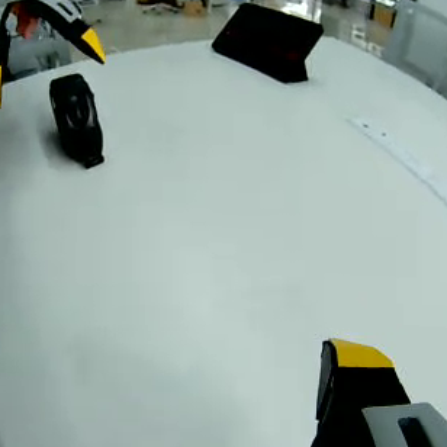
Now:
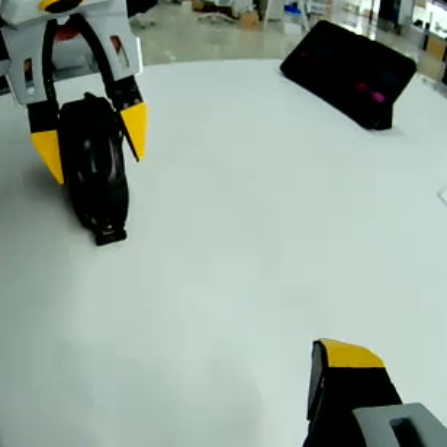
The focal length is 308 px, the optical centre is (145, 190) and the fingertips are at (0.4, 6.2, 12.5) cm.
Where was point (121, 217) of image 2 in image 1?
[101, 149]
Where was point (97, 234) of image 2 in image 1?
[85, 161]
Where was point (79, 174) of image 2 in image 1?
[68, 120]
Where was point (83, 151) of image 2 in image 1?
[71, 103]
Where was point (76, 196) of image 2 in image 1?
[68, 140]
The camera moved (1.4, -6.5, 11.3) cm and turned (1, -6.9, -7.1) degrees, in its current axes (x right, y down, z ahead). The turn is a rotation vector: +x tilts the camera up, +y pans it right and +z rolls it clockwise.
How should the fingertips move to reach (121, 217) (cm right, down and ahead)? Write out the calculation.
In image 1: (101, 149)
Lens distortion: small
Corrected for the turn = (101, 149) rotated by (-1, 6.9, 7.1) degrees = (143, 152)
Parallax in y = 152 - 217 = -65 px
Pixels from centre = 152 - 190 = -38 px
Depth = (focal length × move down - pixels from centre × move ahead) / parallax = (308 × (-6.5) - (-38) × 11.3) / (-65) = (-2002 - (-429.4)) / (-65) = -1572.6 / (-65) = 24.2 cm
Right of the camera = (x - centre x) × depth / focal length = (121 - 145) × 24.2 / 308 = -1.9 cm
Down from the camera = (y - centre y) × depth / focal length = (217 - 190) × 24.2 / 308 = 2.1 cm
From the fingertips = (right, down, depth) - fingertips = (-1.9, 2.1, 24.2) - (0.4, 6.2, 12.5) = (-2.3, -4.1, 11.7) cm
If I closed now, would that point be between the fingertips? no
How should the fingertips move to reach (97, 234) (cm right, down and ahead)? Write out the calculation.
In image 1: (85, 161)
Lens distortion: small
Corrected for the turn = (85, 161) rotated by (-1, 6.9, 7.1) degrees = (126, 162)
Parallax in y = 162 - 234 = -72 px
Pixels from centre = 162 - 190 = -28 px
Depth = (focal length × move down - pixels from centre × move ahead) / parallax = (308 × (-6.5) - (-28) × 11.3) / (-72) = (-2002 - (-316.4)) / (-72) = -1685.6 / (-72) = 23.4 cm
Right of the camera = (x - centre x) × depth / focal length = (97 - 145) × 23.4 / 308 = -3.6 cm
Down from the camera = (y - centre y) × depth / focal length = (234 - 190) × 23.4 / 308 = 3.3 cm
From the fingertips = (right, down, depth) - fingertips = (-3.6, 3.3, 23.4) - (0.4, 6.2, 12.5) = (-4.0, -2.9, 10.9) cm
If I closed now, would that point be between the fingertips? no
